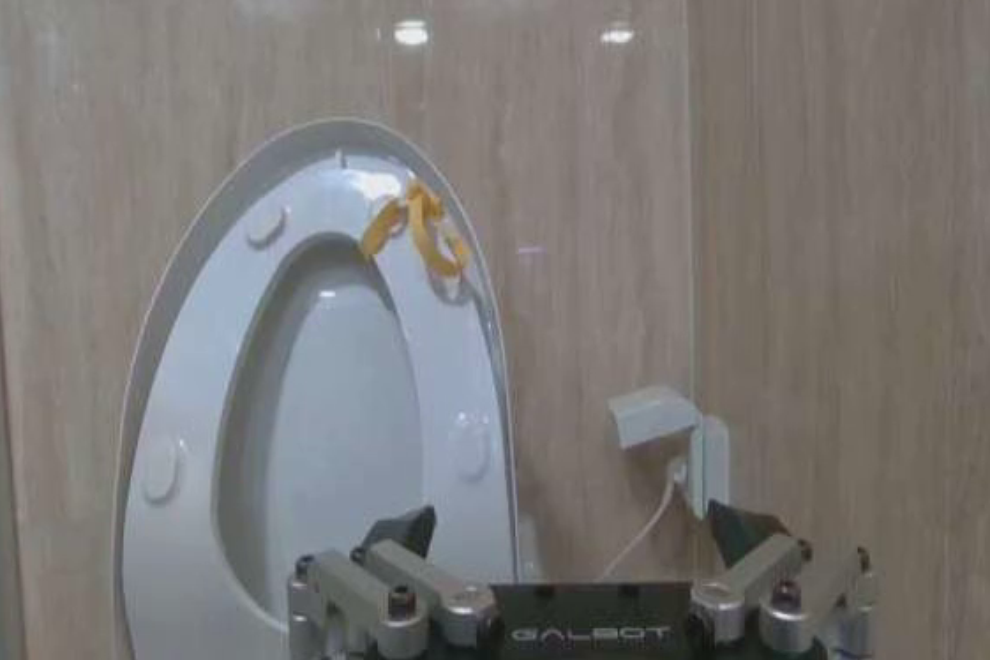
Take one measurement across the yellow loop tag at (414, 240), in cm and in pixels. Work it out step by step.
Actual size ≈ 9.7 cm
Endpoints: (382, 208), (451, 276)
Apparent size = sqrt((451 - 382)^2 + (276 - 208)^2) = 97 px
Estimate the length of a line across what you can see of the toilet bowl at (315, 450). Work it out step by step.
Actual size ≈ 38.4 cm
Endpoints: (122, 422), (513, 480)
Apparent size = sqrt((513 - 122)^2 + (480 - 422)^2) = 395 px
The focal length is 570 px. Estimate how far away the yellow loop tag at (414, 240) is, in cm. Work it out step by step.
Depth = focal length * actual size / apparent size = 570 * 9.7 / 97 = 57.0 cm
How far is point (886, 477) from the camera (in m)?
0.450
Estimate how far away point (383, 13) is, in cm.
85.9
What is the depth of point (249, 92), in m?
0.857
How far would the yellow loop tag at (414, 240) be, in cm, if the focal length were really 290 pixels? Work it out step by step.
Depth = focal length * actual size / apparent size = 290 * 9.7 / 97 = 29.0 cm
